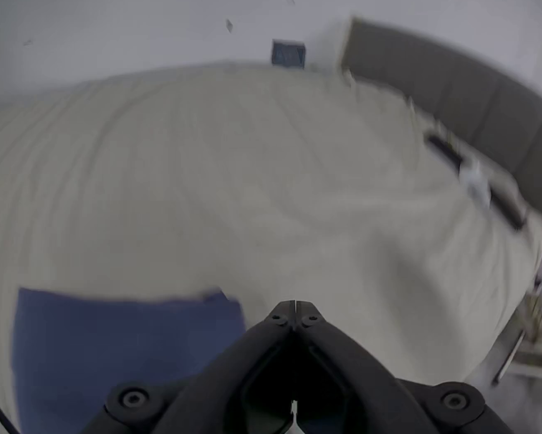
pixel [269, 253] depth (from camera) - 25.7 cm
pixel [484, 205] depth (from camera) - 36.6 cm
pixel [329, 170] depth (from camera) - 37.6 cm
pixel [428, 215] depth (from camera) - 33.8 cm
pixel [173, 360] depth (from camera) - 16.1 cm
pixel [367, 282] depth (from camera) - 24.9 cm
pixel [497, 199] depth from viewpoint - 39.5 cm
Distance (pixel [173, 360], pixel [484, 205]) - 59.4 cm
